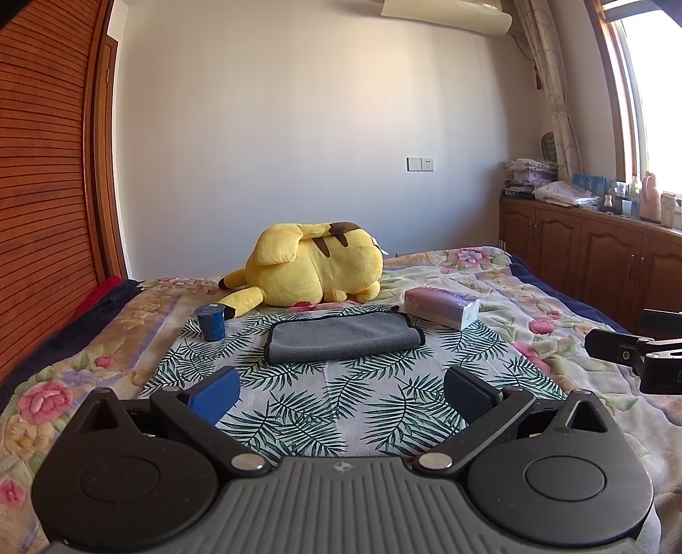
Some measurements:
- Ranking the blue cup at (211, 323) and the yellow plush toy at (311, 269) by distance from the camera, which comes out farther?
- The yellow plush toy.
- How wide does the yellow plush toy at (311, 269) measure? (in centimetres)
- I'd estimate 22.7 centimetres.
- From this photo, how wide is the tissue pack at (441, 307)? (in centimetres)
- Probably around 7.9 centimetres.
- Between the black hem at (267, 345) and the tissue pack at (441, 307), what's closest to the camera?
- The nearer one is the black hem.
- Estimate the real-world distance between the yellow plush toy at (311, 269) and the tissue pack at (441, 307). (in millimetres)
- The distance is about 368 millimetres.
